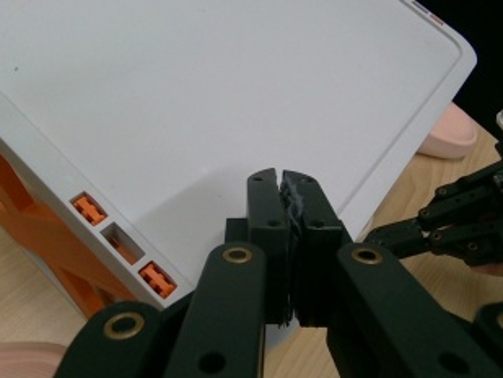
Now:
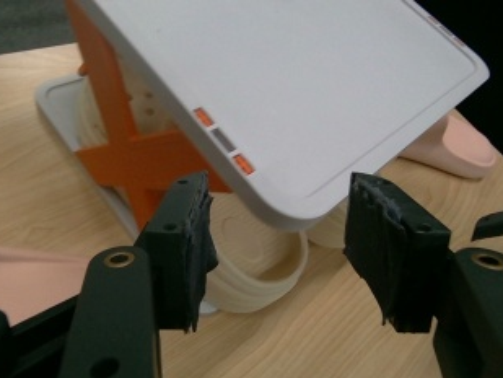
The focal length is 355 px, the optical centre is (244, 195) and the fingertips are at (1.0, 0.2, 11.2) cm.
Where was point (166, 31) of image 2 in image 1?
[30, 67]
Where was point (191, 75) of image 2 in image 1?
[70, 135]
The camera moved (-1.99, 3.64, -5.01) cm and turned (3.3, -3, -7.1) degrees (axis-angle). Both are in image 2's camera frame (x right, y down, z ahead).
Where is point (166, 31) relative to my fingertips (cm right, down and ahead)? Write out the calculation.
In image 1: (30, 67)
Lens distortion: small
Without the rotation = (30, 67) rotated by (-3.3, 3, 7.1) degrees = (74, 70)
Shift in x = 74 - 166 = -92 px
Pixels from centre = 74 - 244 = -170 px
Depth = (focal length · move right - pixels from centre · move ahead) / shift = (355 · (-1.99) - (-170) · (-5.01)) / (-92) = (-706.45 - 851.7) / (-92) = -1558.15 / (-92) = 16.9 cm
Right of the camera = (x - centre x) · depth / focal length = (166 - 244) · 16.9 / 355 = -3.7 cm
Down from the camera = (y - centre y) · depth / focal length = (31 - 195) · 16.9 / 355 = -7.8 cm
Offset = (right, down, depth) - fingertips = (-3.7, -7.8, 16.9) - (1.0, 0.2, 11.2) = (-4.7, -8.0, 5.7) cm
Would the fingertips close on that exact spot? no
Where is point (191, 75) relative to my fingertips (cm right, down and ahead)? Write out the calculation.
In image 1: (70, 135)
Lens distortion: small
Without the rotation = (70, 135) rotated by (-3.3, 3, 7.1) degrees = (101, 138)
Shift in x = 101 - 191 = -90 px
Pixels from centre = 101 - 244 = -143 px
Depth = (focal length · move right - pixels from centre · move ahead) / shift = (355 · (-1.99) - (-143) · (-5.01)) / (-90) = (-706.45 - 716.43) / (-90) = -1422.88 / (-90) = 15.8 cm
Right of the camera = (x - centre x) · depth / focal length = (191 - 244) · 15.8 / 355 = -2.4 cm
Down from the camera = (y - centre y) · depth / focal length = (75 - 195) · 15.8 / 355 = -5.3 cm
Offset = (right, down, depth) - fingertips = (-2.4, -5.3, 15.8) - (1.0, 0.2, 11.2) = (-3.4, -5.5, 4.6) cm
Would the fingertips close on that exact spot? no
